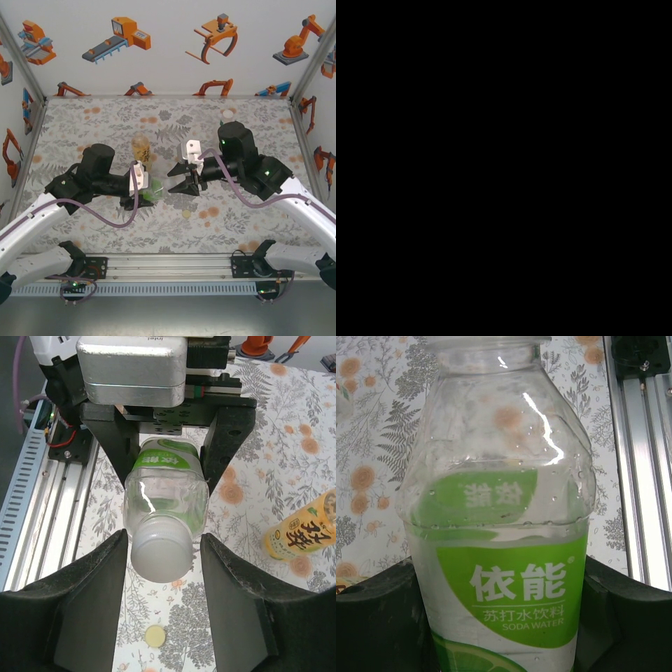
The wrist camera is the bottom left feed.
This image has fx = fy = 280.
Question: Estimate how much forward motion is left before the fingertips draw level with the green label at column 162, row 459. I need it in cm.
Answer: About 6.6 cm.

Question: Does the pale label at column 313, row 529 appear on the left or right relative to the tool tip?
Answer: Right.

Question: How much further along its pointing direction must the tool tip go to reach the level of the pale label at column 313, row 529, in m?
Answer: About 0.118 m.

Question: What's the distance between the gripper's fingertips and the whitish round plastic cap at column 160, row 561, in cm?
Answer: About 1.4 cm.

